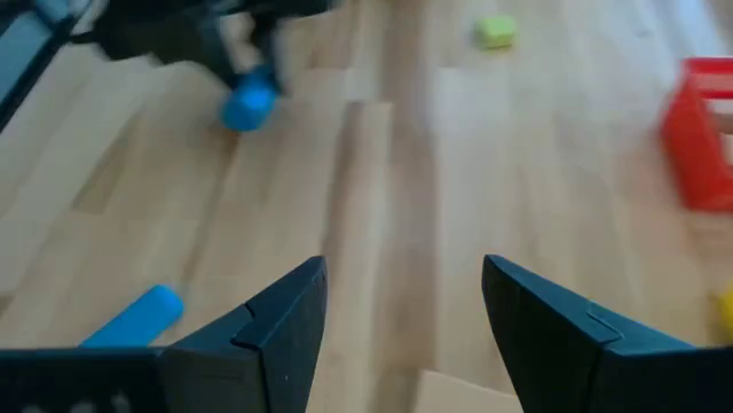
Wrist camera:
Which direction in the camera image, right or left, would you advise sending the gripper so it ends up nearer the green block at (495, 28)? right
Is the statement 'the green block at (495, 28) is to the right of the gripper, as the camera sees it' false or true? true
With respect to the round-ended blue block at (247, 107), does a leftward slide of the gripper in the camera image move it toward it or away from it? toward it
